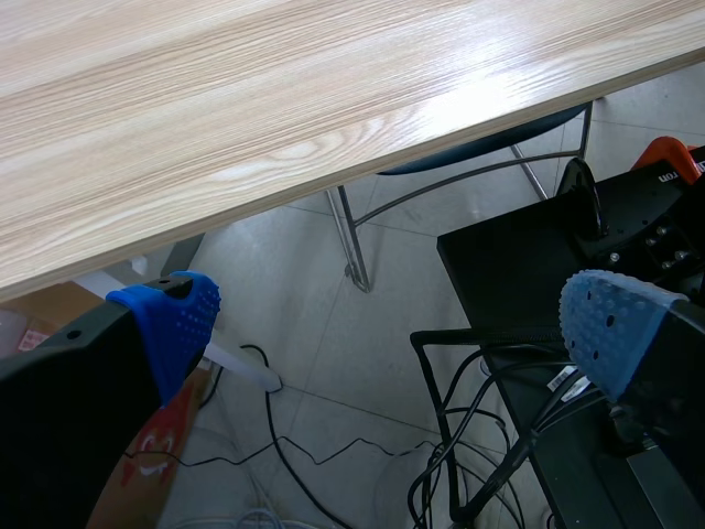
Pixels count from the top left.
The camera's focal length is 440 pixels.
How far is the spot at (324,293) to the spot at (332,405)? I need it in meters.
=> 0.265 meters.
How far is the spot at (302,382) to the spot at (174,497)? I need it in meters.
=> 0.364 meters.
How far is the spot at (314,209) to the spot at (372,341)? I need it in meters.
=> 0.395 meters.
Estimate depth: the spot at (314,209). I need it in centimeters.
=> 116.6 centimeters.
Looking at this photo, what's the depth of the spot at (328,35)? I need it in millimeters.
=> 368 millimeters.
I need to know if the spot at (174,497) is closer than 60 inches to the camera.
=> Yes.
